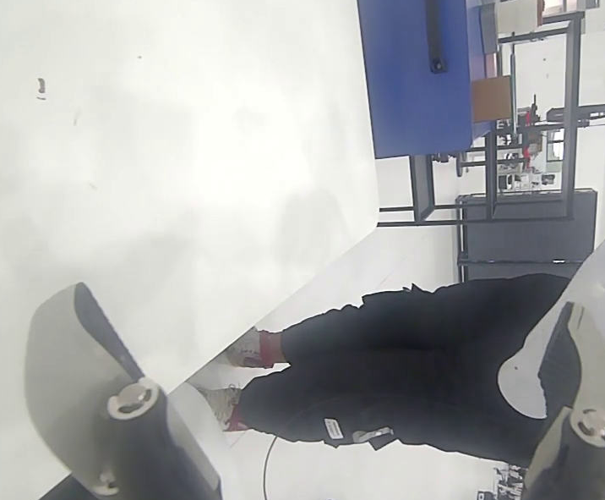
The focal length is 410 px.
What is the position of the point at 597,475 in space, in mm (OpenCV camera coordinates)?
(55, 42, 64)

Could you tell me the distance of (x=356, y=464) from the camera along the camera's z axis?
215.8cm

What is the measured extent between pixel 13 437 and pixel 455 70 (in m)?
0.731

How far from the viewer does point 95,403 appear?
0.264ft

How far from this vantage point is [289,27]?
472 mm

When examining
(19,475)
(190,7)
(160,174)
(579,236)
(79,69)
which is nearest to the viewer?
(19,475)

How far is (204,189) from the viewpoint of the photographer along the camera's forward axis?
350 millimetres

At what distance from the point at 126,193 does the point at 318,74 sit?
1.077 feet

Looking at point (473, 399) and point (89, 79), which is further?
point (473, 399)

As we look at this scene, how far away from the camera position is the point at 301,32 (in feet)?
1.619

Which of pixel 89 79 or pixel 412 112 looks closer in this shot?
pixel 89 79

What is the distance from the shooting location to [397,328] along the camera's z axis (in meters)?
0.871

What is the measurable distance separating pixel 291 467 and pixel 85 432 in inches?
71.99

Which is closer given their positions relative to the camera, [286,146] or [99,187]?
[99,187]

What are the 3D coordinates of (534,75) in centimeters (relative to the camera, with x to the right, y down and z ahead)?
(279.0, -213.1, 467.8)

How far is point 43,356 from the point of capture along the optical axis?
8.5 cm

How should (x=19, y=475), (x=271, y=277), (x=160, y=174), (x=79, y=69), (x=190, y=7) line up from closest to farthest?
(x=19, y=475) < (x=79, y=69) < (x=160, y=174) < (x=190, y=7) < (x=271, y=277)

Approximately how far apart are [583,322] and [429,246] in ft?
12.626

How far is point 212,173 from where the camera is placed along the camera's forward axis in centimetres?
35.9

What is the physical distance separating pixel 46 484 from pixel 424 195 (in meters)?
1.982

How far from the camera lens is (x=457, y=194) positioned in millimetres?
4275

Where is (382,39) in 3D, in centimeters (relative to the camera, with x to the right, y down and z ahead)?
(13.4, -35.4, 69.5)

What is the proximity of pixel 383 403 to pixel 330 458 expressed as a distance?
54.48 inches
